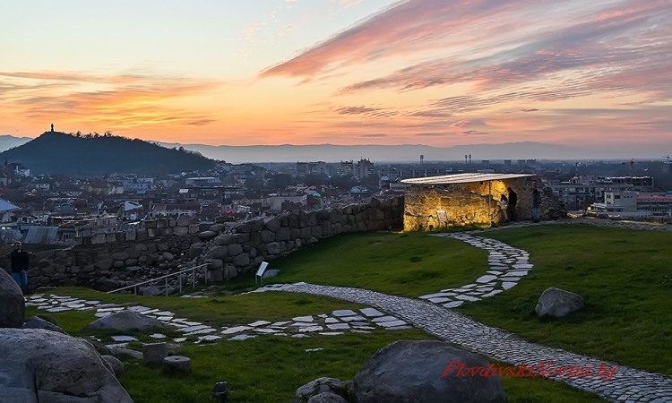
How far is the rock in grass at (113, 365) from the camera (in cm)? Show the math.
Opposite edges: (102, 354), (119, 376)
True size ≈ 29.6 cm
Apparent size = √((119 - 102)² + (376 - 354)²) = 28 px
Focal length ≈ 590 px
Depth = focal length · true size / apparent size = 590 · 29.6 / 28 = 623.7 cm
